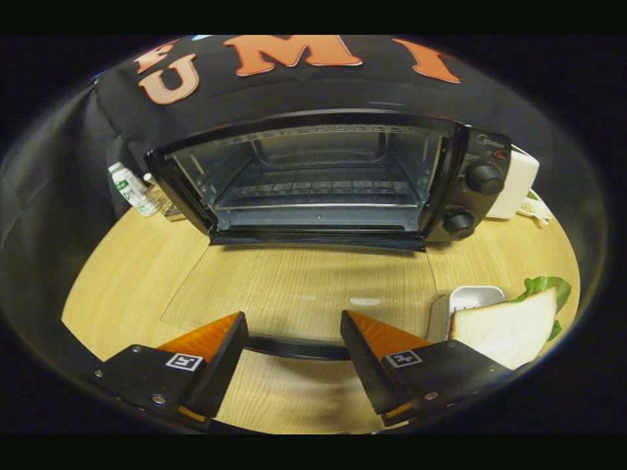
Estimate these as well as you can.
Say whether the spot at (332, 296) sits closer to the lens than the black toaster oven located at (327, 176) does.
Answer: Yes
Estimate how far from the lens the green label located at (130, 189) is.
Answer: Roughly 37.2 cm
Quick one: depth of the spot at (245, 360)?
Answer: Roughly 18.4 cm
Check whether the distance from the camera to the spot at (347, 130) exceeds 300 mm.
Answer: No
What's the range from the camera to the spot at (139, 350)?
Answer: Roughly 6.0 cm
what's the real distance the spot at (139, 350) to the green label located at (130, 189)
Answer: Roughly 52.1 cm
